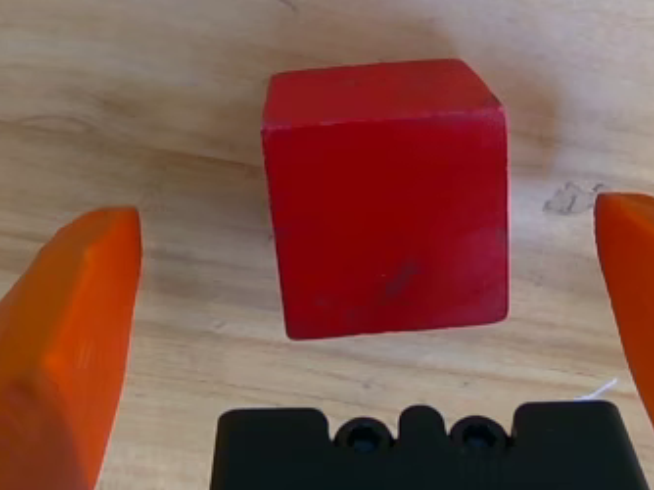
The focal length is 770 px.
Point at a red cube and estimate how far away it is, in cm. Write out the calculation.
Location: (386, 151)
Opposite edges: (272, 207), (506, 187)
Size in the image = √((506 - 272)² + (207 - 187)²) = 235 px
True size ≈ 3.8 cm
Distance from the camera = focal length × true size / size in the image = 770 × 3.8 / 235 = 12.5 cm
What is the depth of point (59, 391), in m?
0.099
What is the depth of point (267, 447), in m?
0.077
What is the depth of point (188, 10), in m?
0.156
